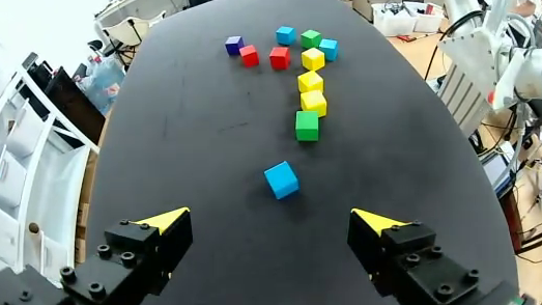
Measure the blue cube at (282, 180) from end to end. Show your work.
True span ~ 3.7 cm
Opposite edges: (275, 166), (289, 194)
Span in the image = sqrt((289 - 275)**2 + (194 - 166)**2) = 31 px
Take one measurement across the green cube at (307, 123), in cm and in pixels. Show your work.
True span ~ 4.0 cm
Opposite edges: (307, 111), (307, 140)
Span in the image = 140 - 111 = 29 px
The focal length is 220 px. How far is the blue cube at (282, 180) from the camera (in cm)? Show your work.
Depth = focal length * true span / span in the image = 220 * 3.7 / 31 = 26.3 cm
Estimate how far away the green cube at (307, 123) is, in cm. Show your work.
Depth = focal length * true span / span in the image = 220 * 4.0 / 29 = 30.3 cm
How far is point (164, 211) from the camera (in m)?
0.276
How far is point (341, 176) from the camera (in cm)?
26.6
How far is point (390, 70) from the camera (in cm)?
36.3
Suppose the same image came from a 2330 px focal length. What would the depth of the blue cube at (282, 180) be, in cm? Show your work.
Depth = focal length * true span / span in the image = 2330 * 3.7 / 31 = 278.1 cm
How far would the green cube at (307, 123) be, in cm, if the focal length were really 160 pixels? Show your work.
Depth = focal length * true span / span in the image = 160 * 4.0 / 29 = 22.1 cm
